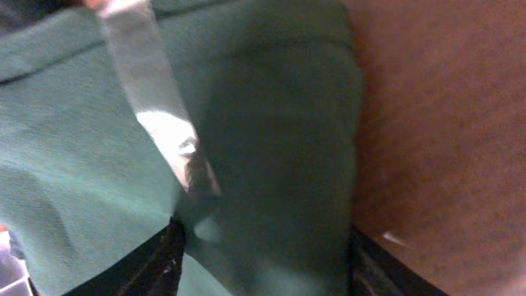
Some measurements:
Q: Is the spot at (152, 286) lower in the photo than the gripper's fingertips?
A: Yes.
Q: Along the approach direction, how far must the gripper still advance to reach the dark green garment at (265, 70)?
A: 0.017 metres.
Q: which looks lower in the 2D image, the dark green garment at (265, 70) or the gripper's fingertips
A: The gripper's fingertips.
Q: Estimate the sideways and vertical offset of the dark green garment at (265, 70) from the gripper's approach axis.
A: Right: 0.002 metres; up: 0.058 metres.
